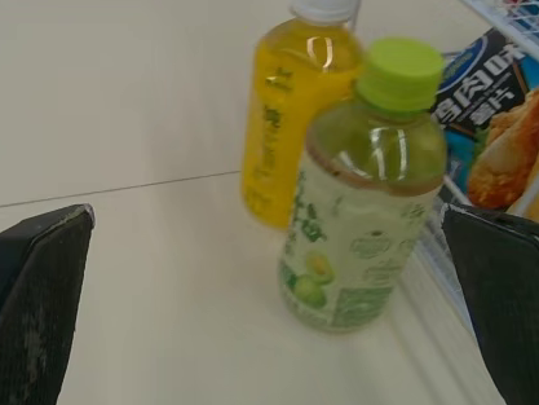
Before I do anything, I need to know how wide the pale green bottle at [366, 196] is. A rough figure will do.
2 in.
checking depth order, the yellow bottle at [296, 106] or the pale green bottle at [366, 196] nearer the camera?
The pale green bottle.
